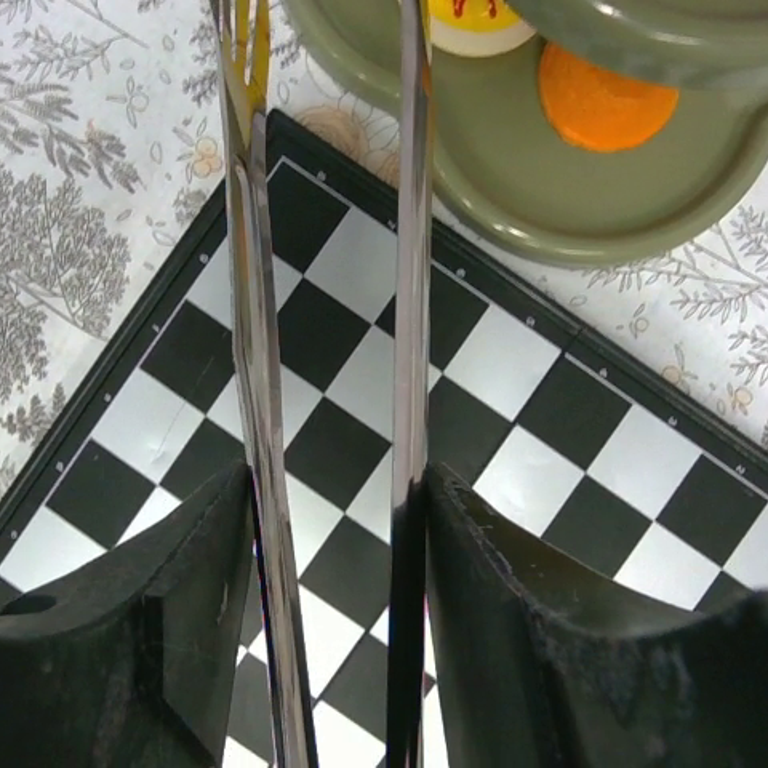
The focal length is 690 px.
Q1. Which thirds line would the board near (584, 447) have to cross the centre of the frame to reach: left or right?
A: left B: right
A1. A

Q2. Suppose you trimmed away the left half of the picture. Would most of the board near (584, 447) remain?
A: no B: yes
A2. B

